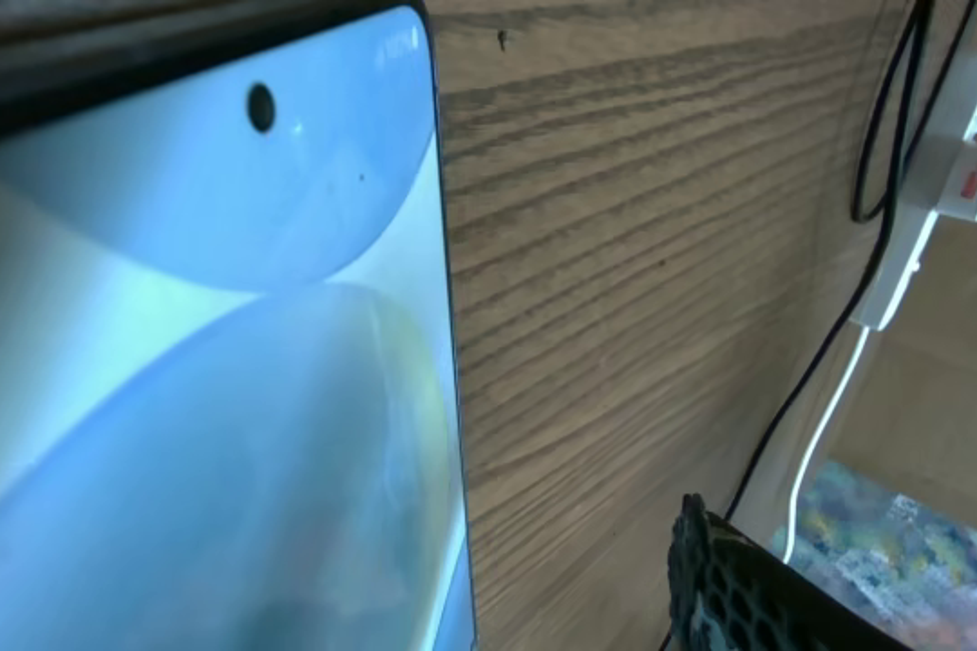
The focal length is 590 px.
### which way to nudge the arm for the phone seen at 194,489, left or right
Left, that's it.

